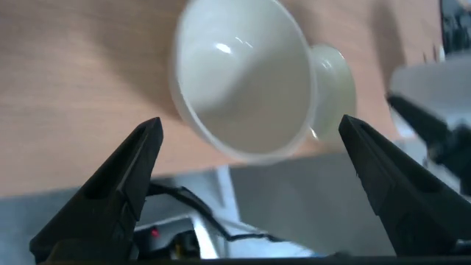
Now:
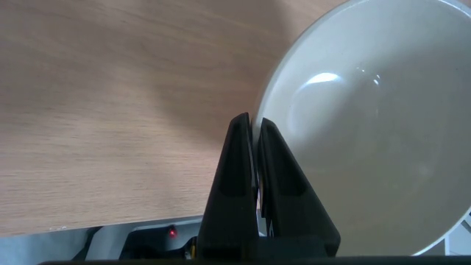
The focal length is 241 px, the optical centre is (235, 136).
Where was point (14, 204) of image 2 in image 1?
[2, 179]
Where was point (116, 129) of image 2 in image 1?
[85, 113]
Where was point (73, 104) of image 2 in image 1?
[45, 94]
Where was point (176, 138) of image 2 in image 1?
[138, 118]
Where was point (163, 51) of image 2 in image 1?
[119, 47]
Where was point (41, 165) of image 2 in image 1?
[22, 146]
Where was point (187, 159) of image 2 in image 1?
hidden
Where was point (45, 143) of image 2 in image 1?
[24, 128]
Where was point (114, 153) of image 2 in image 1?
[86, 133]
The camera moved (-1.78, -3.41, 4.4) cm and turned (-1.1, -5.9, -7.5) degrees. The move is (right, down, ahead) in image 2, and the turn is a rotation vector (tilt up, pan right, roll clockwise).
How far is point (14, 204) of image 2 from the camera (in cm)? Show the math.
Match in image 1: (2, 179)
Lens distortion: small
Corrected for the turn = (2, 179) rotated by (1.1, 5.9, 7.5) degrees = (43, 144)
Parallax in y = 144 - 204 = -60 px
Pixels from centre = 144 - 136 = 8 px
Depth = (focal length · move down - pixels from centre · move ahead) / parallax = (241 · (-3.41) - 8 · 4.4) / (-60) = (-821.81 - 35.2) / (-60) = -857.01 / (-60) = 14.3 cm
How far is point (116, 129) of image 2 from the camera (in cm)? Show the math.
Match in image 1: (85, 113)
Lens distortion: small
Corrected for the turn = (85, 113) rotated by (1.1, 5.9, 7.5) degrees = (121, 93)
Parallax in y = 93 - 129 = -36 px
Pixels from centre = 93 - 136 = -43 px
Depth = (focal length · move down - pixels from centre · move ahead) / parallax = (241 · (-3.41) - (-43) · 4.4) / (-36) = (-821.81 - (-189.2)) / (-36) = -632.61 / (-36) = 17.6 cm
